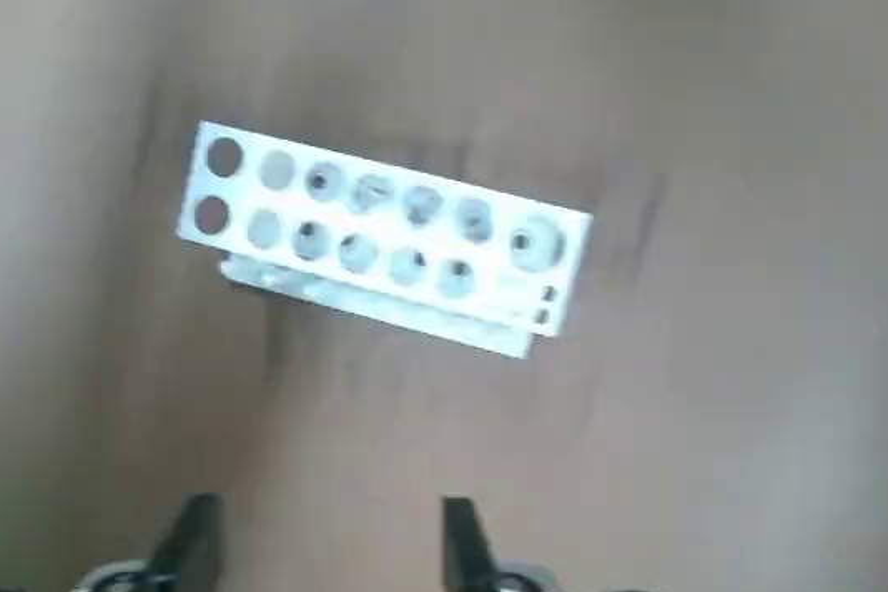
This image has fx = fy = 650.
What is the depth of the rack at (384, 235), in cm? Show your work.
Physical size: about 22.6 cm
Edge pixels: (183, 194), (570, 290)
Size in the image = sqrt((570 - 183)^2 + (290 - 194)^2) = 399 px
Distance from the camera = focal length * physical size / size in the image = 650 * 22.6 / 399 = 36.8 cm
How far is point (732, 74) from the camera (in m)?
0.41
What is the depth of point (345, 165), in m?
0.36
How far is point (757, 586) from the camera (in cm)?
43.3
